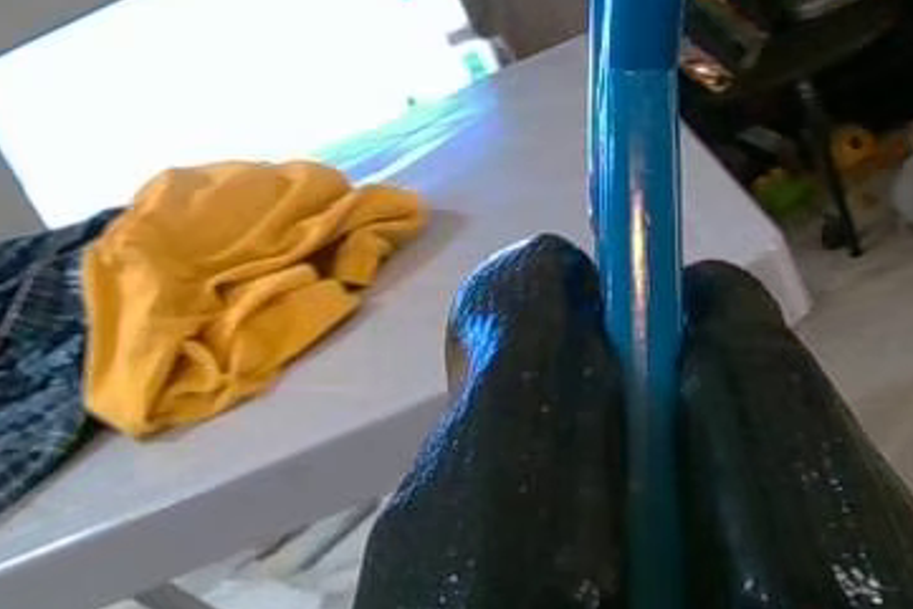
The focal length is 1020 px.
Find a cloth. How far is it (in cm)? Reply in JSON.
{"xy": [231, 264], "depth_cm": 62.5}
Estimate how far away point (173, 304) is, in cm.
59.0
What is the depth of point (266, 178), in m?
0.670
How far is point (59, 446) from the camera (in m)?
0.592
